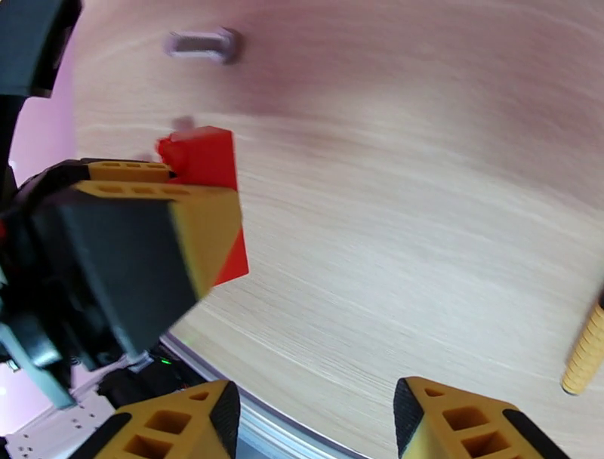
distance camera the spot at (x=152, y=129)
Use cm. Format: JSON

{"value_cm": 25.4}

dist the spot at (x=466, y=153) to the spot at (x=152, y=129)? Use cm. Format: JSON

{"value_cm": 25.9}

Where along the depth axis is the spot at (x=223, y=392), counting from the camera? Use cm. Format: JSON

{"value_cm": 7.9}

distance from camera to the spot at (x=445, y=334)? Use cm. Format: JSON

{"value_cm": 17.0}

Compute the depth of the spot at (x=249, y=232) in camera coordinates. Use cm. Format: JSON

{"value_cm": 22.8}

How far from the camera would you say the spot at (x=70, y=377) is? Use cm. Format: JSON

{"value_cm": 7.8}

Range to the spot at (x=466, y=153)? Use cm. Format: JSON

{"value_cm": 13.1}

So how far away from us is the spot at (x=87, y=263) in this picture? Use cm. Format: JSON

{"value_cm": 7.2}

